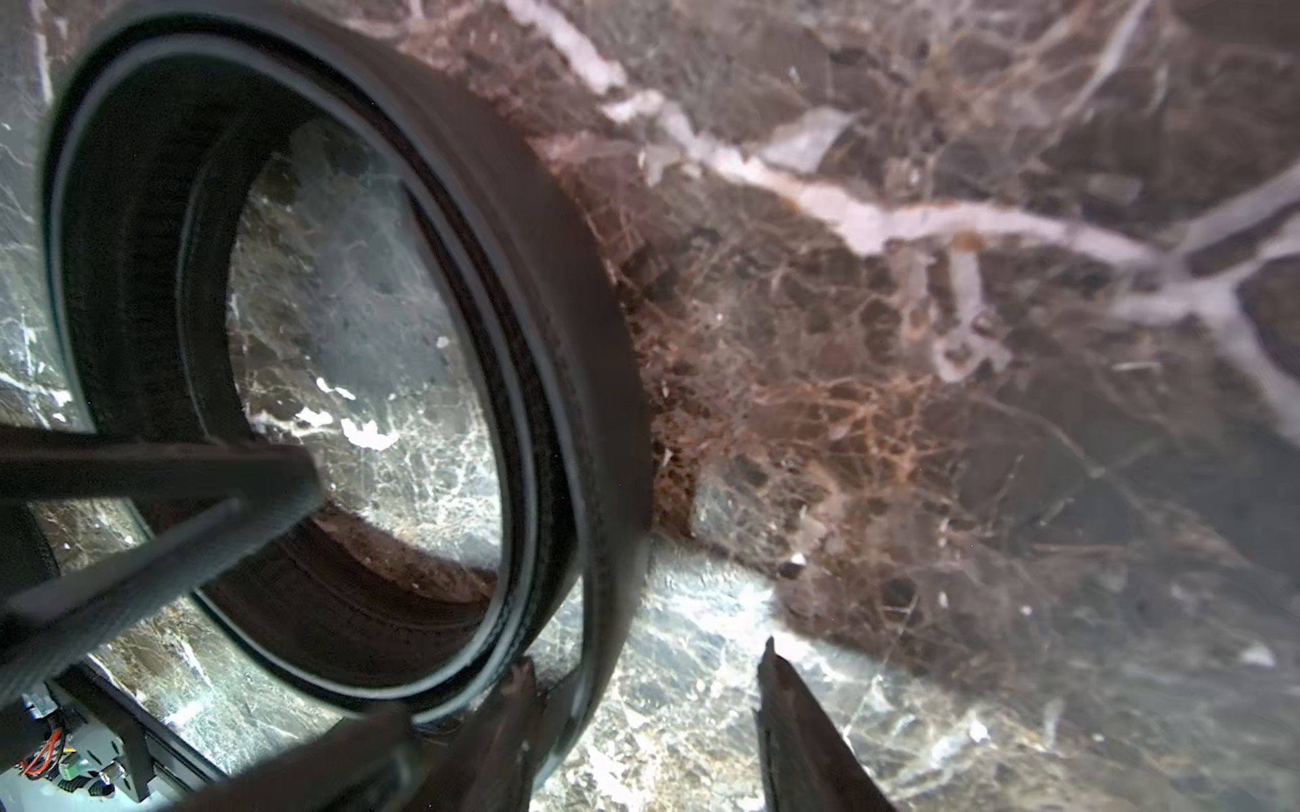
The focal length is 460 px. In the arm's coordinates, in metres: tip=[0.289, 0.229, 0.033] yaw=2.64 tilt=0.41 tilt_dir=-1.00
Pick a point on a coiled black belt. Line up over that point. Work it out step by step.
Coiled black belt: pixel (196, 82)
Going straight down, the gripper lands at: (676, 609)
Gap right in the picture ≈ -0.093 m
Gap up in the picture ≈ 0.109 m
Picture right, in the arm's axes = (cos(yaw), sin(yaw)) = (cos(2.64), sin(2.64)) = (-0.877, 0.481)
Picture up, in the arm's axes = (-sin(yaw), cos(yaw)) = (-0.481, -0.877)
Move = gap right * picture right + gap up * picture up = -0.093 * (-0.877, 0.481) + 0.109 * (-0.481, -0.877) = (0.029, -0.140) m
New position = tip + move = (0.289, 0.229) + (0.029, -0.140) = (0.318, 0.089) m
Distance to move = sqrt(0.029^2 + (-0.140)^2) = 0.143 m
Lined up before the move (within 0.02 m)? 0.143 >= 0.02, so no
